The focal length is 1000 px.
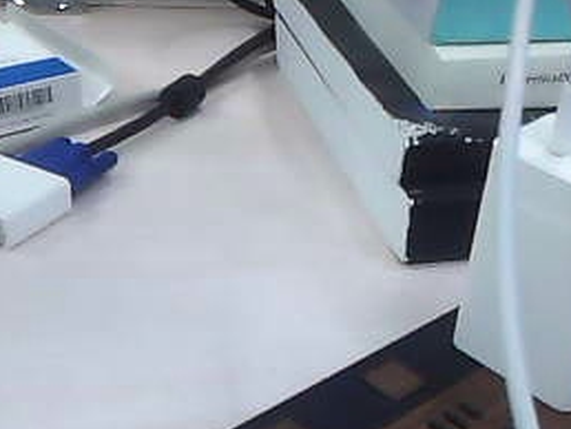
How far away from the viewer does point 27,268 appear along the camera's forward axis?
38.0cm

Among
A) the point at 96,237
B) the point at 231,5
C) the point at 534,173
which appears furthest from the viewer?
the point at 231,5

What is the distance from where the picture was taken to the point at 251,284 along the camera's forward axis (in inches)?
14.94

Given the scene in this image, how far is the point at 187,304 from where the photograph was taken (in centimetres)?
36.5

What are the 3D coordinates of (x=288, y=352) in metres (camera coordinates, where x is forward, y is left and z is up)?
(0.343, -0.001, -0.048)

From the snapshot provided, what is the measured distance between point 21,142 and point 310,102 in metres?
0.141

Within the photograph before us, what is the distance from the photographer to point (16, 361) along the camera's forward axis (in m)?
0.331

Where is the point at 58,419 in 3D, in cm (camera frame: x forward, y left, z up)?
(30.7, 7.1, -6.3)

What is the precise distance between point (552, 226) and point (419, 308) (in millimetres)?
119

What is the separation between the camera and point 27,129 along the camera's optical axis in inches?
18.91

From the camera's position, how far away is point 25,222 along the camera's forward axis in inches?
15.53

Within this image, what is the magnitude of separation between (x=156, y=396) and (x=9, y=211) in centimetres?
11.4

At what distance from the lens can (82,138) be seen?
47.9cm

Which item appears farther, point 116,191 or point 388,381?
point 116,191

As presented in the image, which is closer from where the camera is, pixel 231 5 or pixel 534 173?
pixel 534 173

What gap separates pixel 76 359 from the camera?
334mm

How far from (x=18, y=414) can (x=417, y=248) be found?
0.166 metres

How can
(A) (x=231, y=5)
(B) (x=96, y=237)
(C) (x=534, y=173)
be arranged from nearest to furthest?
(C) (x=534, y=173), (B) (x=96, y=237), (A) (x=231, y=5)

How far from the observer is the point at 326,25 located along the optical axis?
19.02 inches

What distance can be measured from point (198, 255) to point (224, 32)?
24.2cm

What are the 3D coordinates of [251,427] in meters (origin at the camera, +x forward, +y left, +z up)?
(0.259, 0.009, -0.056)

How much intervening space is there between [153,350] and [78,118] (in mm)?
180
